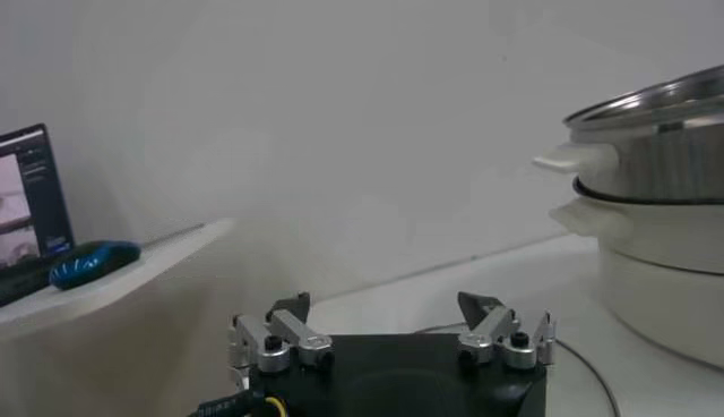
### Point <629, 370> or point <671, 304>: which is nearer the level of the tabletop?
point <629, 370>

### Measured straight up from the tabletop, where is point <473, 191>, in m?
0.119m

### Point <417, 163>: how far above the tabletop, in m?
0.196m

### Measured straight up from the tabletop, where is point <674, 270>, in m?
0.088m

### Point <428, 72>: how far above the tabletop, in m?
0.337m

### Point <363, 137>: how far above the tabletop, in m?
0.266m

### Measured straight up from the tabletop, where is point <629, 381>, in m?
0.000m

